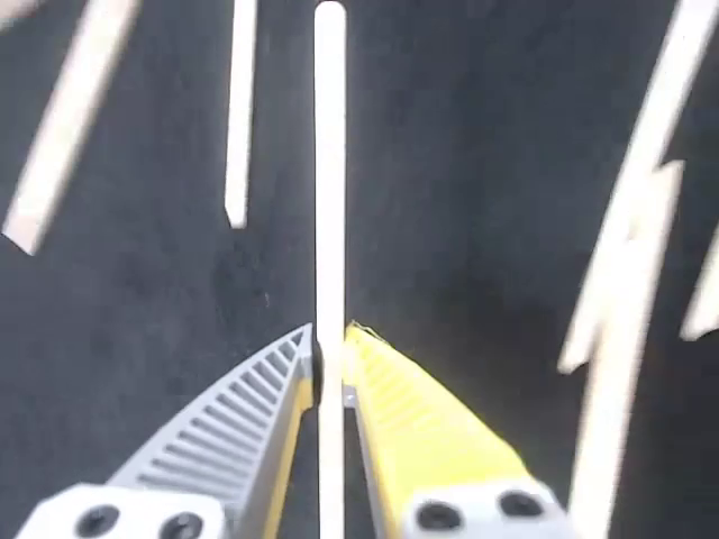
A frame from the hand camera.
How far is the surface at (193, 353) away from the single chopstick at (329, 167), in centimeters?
9
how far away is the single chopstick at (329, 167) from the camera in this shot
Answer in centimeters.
13
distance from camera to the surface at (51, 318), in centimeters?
19
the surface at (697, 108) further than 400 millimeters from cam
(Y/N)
N.
